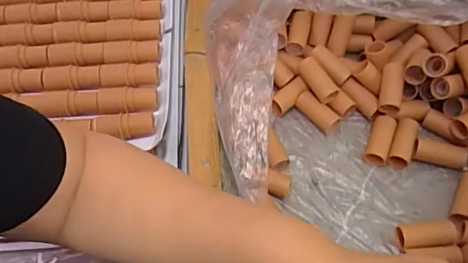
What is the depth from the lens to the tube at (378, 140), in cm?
45.3
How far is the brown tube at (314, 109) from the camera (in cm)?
47.0
